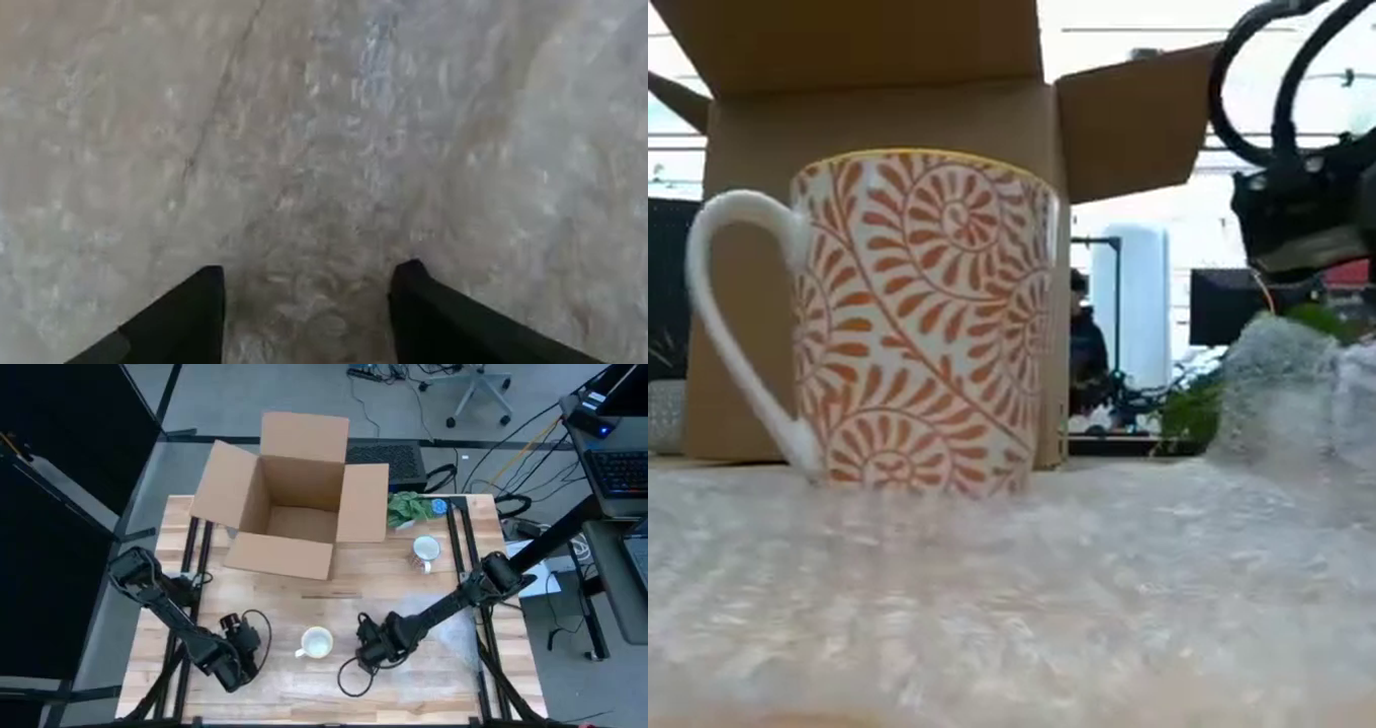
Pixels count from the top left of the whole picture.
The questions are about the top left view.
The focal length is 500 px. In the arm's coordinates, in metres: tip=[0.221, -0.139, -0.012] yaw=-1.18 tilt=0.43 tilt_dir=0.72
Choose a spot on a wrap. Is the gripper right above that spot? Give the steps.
Wrap: pixel (306, 151)
Where the gripper would land: (312, 289)
Offset right in the image: about -0.001 m
Offset up in the image: about 0.031 m
Image right, in the arm's axes = (cos(yaw), sin(yaw)) = (cos(-1.18), sin(-1.18)) = (0.381, -0.925)
Image up, in the arm's axes = (-sin(yaw), cos(yaw)) = (0.925, 0.381)
Move = offset right * image right + offset up * image up = -0.001 * (0.381, -0.925) + 0.031 * (0.925, 0.381) = (0.028, 0.013) m
New position = tip + move = (0.221, -0.139) + (0.028, 0.013) = (0.249, -0.126) m
Distance to move = sqrt(0.028^2 + 0.013^2) = 0.031 m
Lined up (within 0.02 m)? 0.031 >= 0.02, so no
